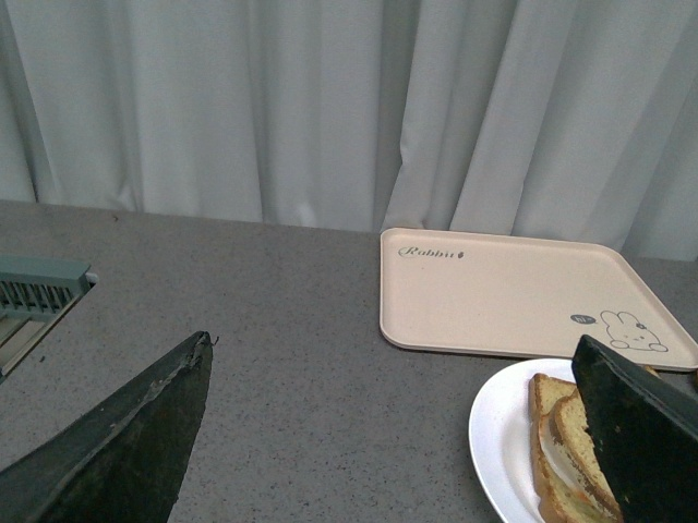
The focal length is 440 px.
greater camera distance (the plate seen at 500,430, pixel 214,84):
pixel 214,84
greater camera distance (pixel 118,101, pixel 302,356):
pixel 118,101
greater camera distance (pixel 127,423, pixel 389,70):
pixel 389,70
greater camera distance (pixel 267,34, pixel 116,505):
pixel 267,34
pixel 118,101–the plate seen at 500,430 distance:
66.2 centimetres
